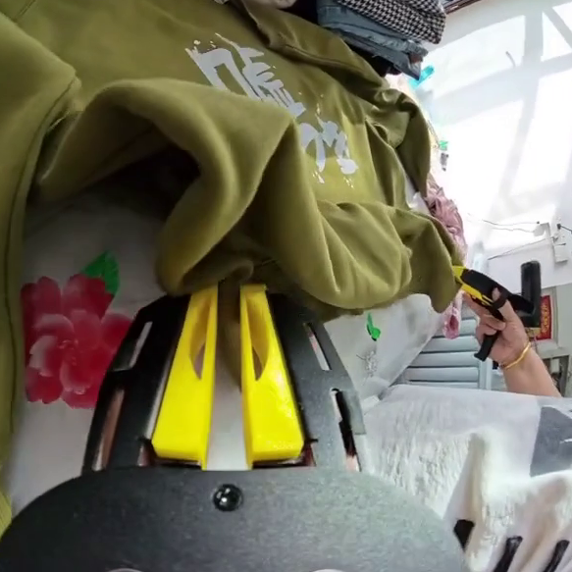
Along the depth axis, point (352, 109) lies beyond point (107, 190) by 238 millimeters.
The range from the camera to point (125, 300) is 140 millimeters.
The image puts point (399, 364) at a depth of 385 millimeters.
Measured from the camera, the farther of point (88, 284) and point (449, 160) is point (449, 160).
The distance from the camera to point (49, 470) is 87 millimeters.
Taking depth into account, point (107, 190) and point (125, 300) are 70 millimeters apart.
